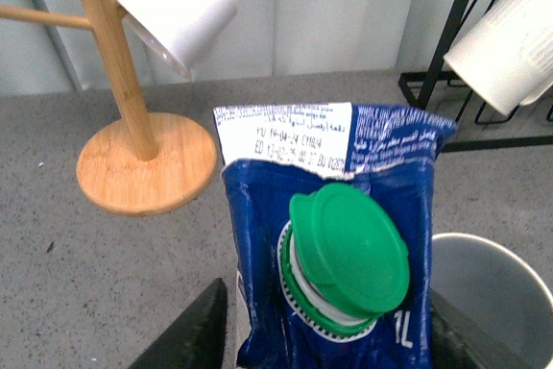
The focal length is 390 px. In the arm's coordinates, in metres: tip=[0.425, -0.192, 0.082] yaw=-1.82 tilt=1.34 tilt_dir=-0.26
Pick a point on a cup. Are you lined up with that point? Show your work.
Cup: pixel (527, 42)
Going straight down, the gripper lands at: (317, 293)
Offset right in the image ~ 0.188 m
Offset up in the image ~ 0.255 m
Image right, in the arm's axes = (cos(yaw), sin(yaw)) = (cos(-1.82), sin(-1.82)) = (-0.247, -0.969)
Image up, in the arm's axes = (-sin(yaw), cos(yaw)) = (0.969, -0.247)
Move = offset right * image right + offset up * image up = 0.188 * (-0.247, -0.969) + 0.255 * (0.969, -0.247) = (0.201, -0.245) m
Goal = tip + move = (0.425, -0.192) + (0.201, -0.245) = (0.626, -0.437) m
Distance to move = sqrt(0.201**2 + (-0.245)**2) = 0.317 m
Lined up (within 0.02 m)? 0.317 >= 0.02, so no
